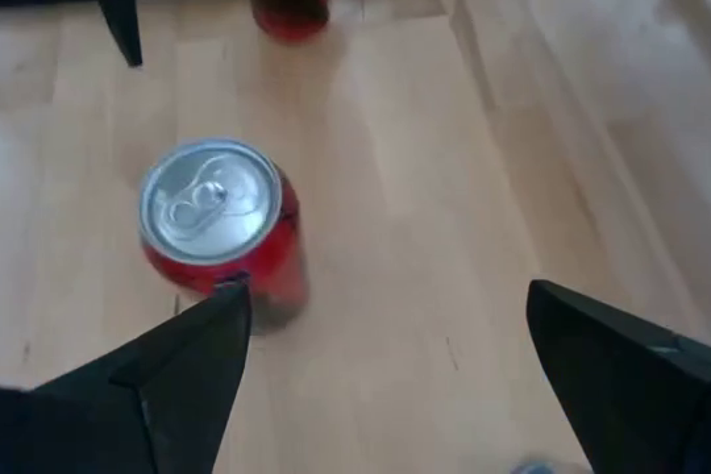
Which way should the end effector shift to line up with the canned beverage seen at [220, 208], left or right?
left
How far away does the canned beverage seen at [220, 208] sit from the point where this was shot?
16.2 centimetres
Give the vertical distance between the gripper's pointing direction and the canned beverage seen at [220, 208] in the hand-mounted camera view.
up 0.9 centimetres
